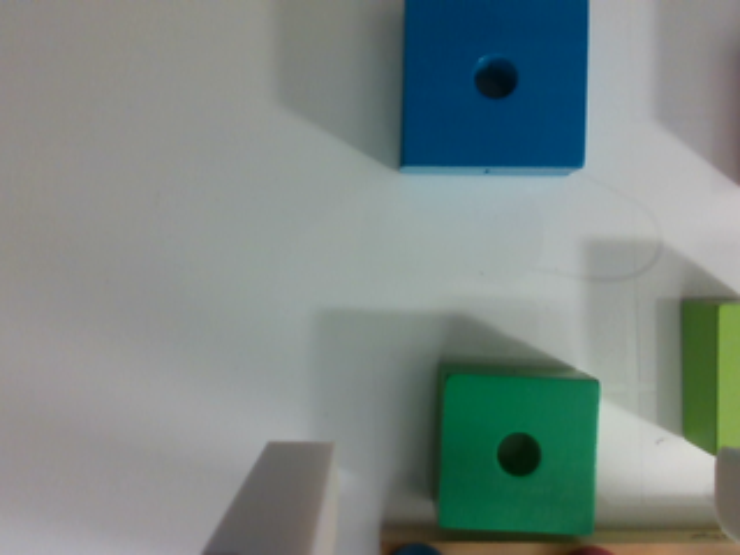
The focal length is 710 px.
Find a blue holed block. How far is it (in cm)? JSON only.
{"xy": [498, 68], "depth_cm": 28.1}
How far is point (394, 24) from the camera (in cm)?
30.2
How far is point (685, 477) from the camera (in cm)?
30.5
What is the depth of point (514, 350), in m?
0.304
